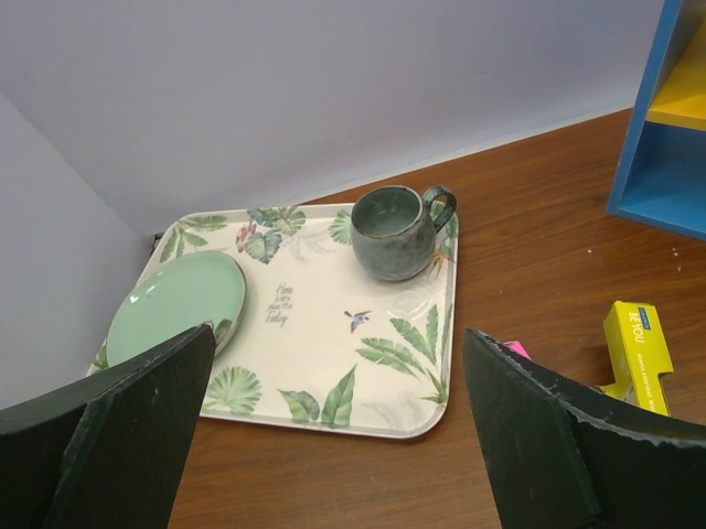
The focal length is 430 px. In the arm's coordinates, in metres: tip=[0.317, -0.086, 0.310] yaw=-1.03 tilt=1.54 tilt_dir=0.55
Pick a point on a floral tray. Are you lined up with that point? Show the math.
Floral tray: pixel (342, 352)
Going straight down, the gripper lands at: (436, 509)
Offset right in the image ≈ -0.083 m
Offset up in the image ≈ 0.158 m
Image right, in the arm's axes = (cos(yaw), sin(yaw)) = (cos(-1.03), sin(-1.03)) = (0.515, -0.857)
Image up, in the arm's axes = (-sin(yaw), cos(yaw)) = (0.857, 0.515)
Move = offset right * image right + offset up * image up = -0.083 * (0.515, -0.857) + 0.158 * (0.857, 0.515) = (0.093, 0.153) m
Target = tip + move = (0.317, -0.086) + (0.093, 0.153) = (0.410, 0.067) m
Length of the move = sqrt(0.093^2 + 0.153^2) = 0.179 m
Lined up (within 0.02 m)? 0.179 >= 0.02, so no
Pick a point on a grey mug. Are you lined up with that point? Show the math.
Grey mug: pixel (398, 214)
Going straight down, the gripper lands at: (436, 509)
Offset right in the image ≈ 0.001 m
Offset up in the image ≈ 0.287 m
Image right, in the arm's axes = (cos(yaw), sin(yaw)) = (cos(-1.03), sin(-1.03)) = (0.515, -0.857)
Image up, in the arm's axes = (-sin(yaw), cos(yaw)) = (0.857, 0.515)
Move = offset right * image right + offset up * image up = 0.001 * (0.515, -0.857) + 0.287 * (0.857, 0.515) = (0.246, 0.147) m
Target = tip + move = (0.317, -0.086) + (0.246, 0.147) = (0.563, 0.061) m
Length of the move = sqrt(0.246^2 + 0.147^2) = 0.287 m
Lined up (within 0.02 m)? 0.287 >= 0.02, so no
